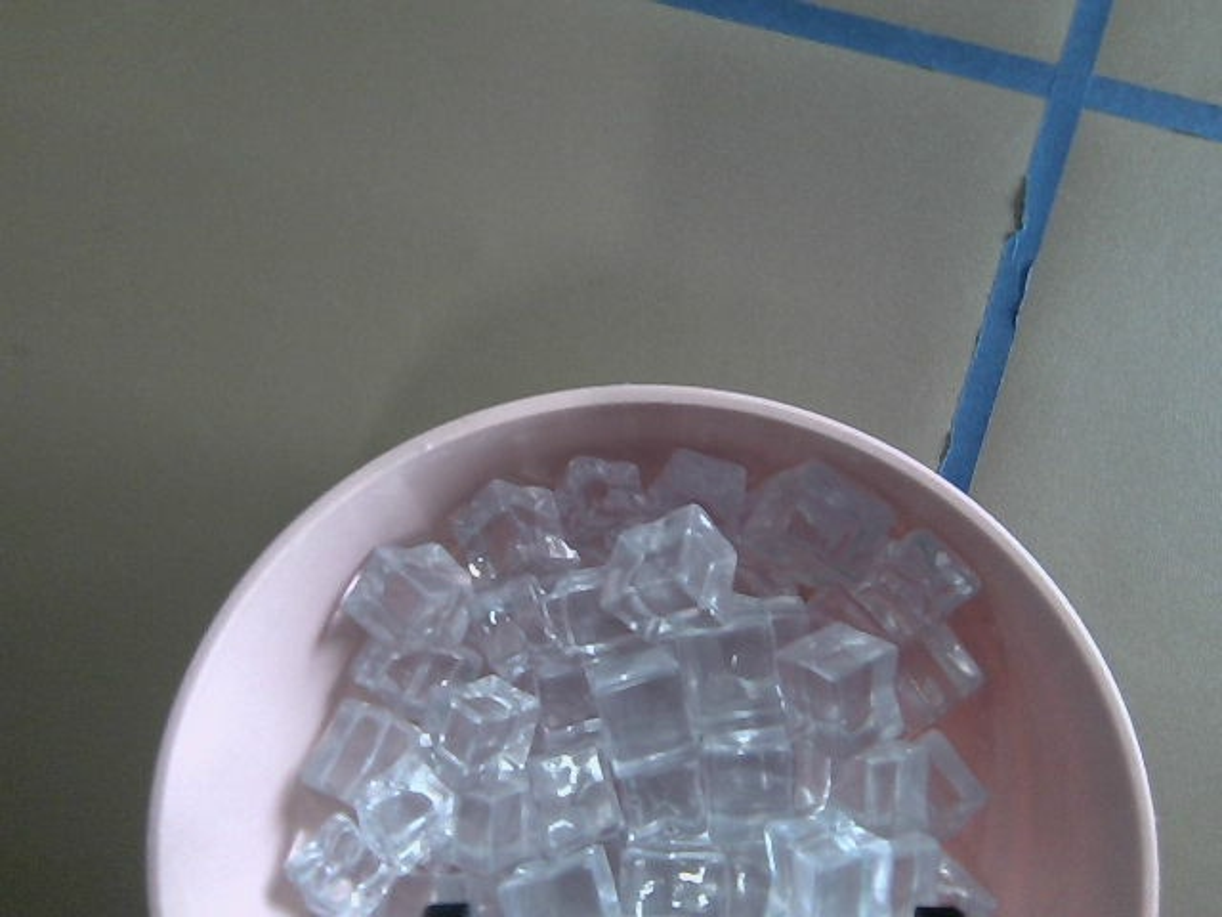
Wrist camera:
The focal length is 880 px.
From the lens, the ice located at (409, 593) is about 21.5 cm away.
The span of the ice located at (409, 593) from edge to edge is 3.1 cm.
